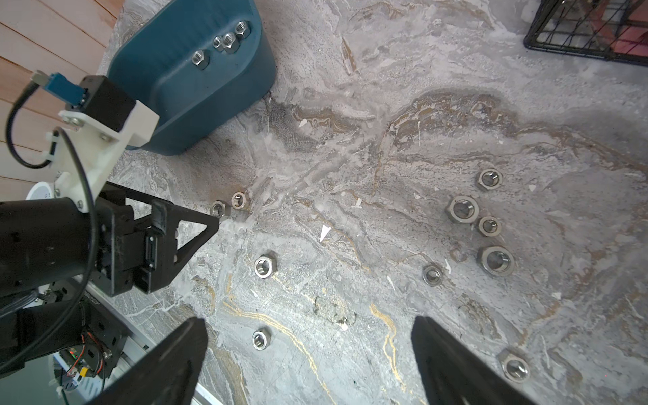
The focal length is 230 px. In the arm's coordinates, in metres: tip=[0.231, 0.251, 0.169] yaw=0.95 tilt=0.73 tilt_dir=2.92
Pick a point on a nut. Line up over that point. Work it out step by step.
Nut: at (496, 259)
Where the gripper would land: (361, 280)
Offset right in the image ≈ 0.123 m
Offset up in the image ≈ 0.024 m
Image right, in the arm's axes = (cos(yaw), sin(yaw)) = (cos(0.95), sin(0.95)) = (0.582, 0.813)
Image up, in the arm's axes = (-sin(yaw), cos(yaw)) = (-0.813, 0.582)
Move = offset right × image right + offset up × image up = 0.123 × (0.582, 0.813) + 0.024 × (-0.813, 0.582) = (0.052, 0.114) m
Target = tip + move = (0.231, 0.251) + (0.052, 0.114) = (0.283, 0.365) m
Distance to move = √(0.052² + 0.114²) = 0.125 m
Lined up before the move (within 0.02 m)? 0.125 ≥ 0.02, so no
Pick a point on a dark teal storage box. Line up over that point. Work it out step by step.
Dark teal storage box: at (174, 80)
Where the gripper would land: (361, 280)
Offset right in the image ≈ -0.295 m
Offset up in the image ≈ 0.286 m
Image right, in the arm's axes = (cos(yaw), sin(yaw)) = (cos(0.95), sin(0.95)) = (0.582, 0.813)
Image up, in the arm's axes = (-sin(yaw), cos(yaw)) = (-0.813, 0.582)
Move = offset right × image right + offset up × image up = -0.295 × (0.582, 0.813) + 0.286 × (-0.813, 0.582) = (-0.404, -0.073) m
Target = tip + move = (0.231, 0.251) + (-0.404, -0.073) = (-0.173, 0.178) m
Distance to move = √((-0.404)² + (-0.073)²) = 0.411 m
Lined up before the move (within 0.02 m)? 0.411 ≥ 0.02, so no
